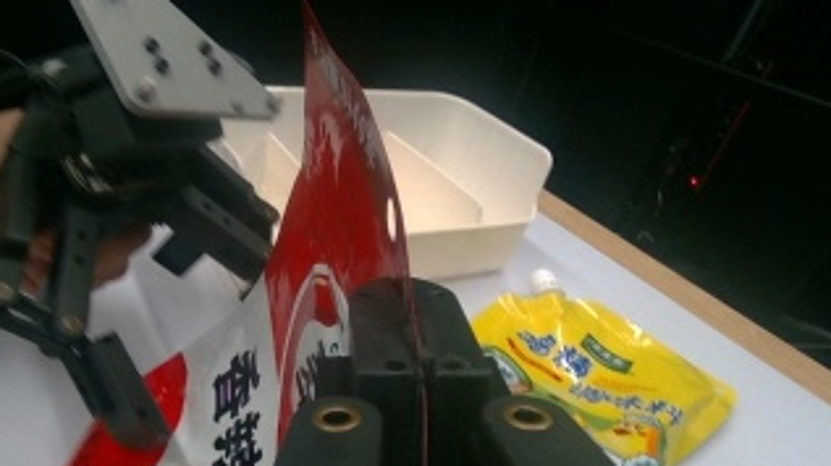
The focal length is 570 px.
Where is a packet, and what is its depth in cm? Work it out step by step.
Location: (578, 357)
Endpoints: (503, 296), (694, 446)
Size in the image = √((694 − 503)² + (446 − 296)²) = 243 px
Physical size ≈ 13.6 cm
Depth = focal length × physical size ÷ size in the image = 570 × 13.6 ÷ 243 = 31.9 cm
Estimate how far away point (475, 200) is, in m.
0.429
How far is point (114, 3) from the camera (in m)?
0.160
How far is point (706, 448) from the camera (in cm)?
31.8
